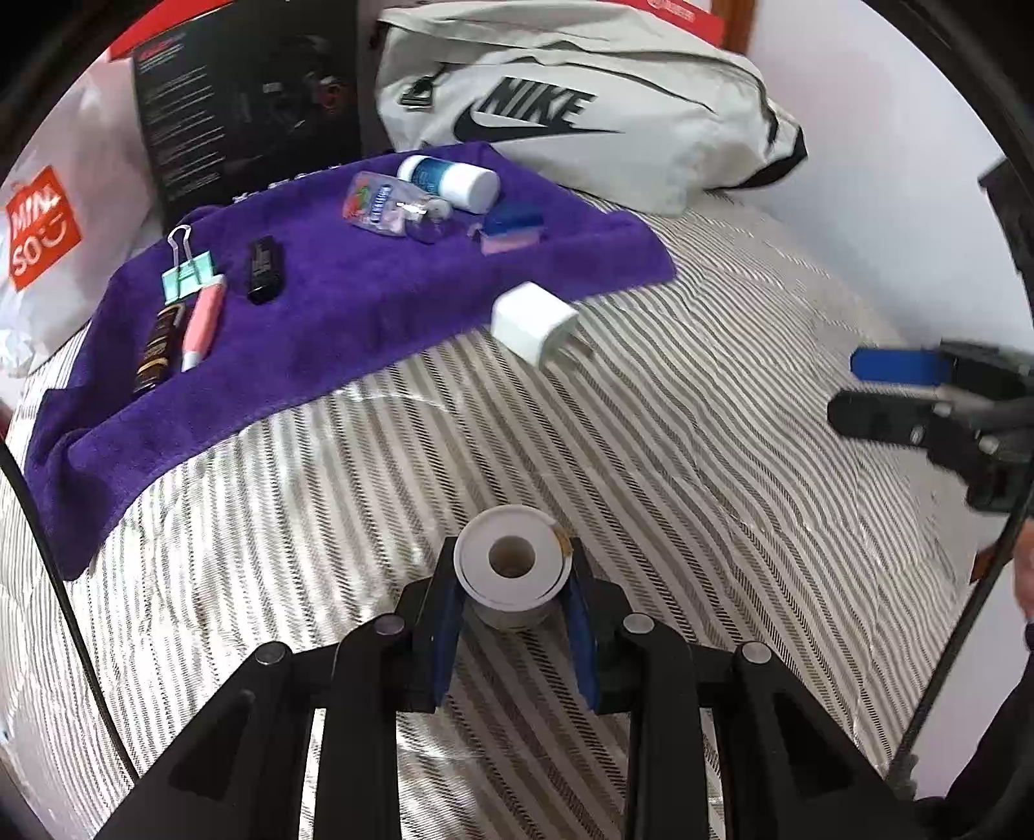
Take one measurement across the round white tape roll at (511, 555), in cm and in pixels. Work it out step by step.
True span ≈ 2.9 cm
Edges: (465, 590), (566, 539)
Span in pixels = √((566 − 465)² + (590 − 539)²) = 113 px
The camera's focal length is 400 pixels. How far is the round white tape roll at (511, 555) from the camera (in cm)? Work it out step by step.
Depth = focal length × true span / span in pixels = 400 × 2.9 / 113 = 10.3 cm
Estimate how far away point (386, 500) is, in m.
0.139
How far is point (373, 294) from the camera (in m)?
0.143
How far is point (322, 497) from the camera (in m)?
0.137
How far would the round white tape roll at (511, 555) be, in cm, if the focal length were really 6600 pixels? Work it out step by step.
Depth = focal length × true span / span in pixels = 6600 × 2.9 / 113 = 169.4 cm
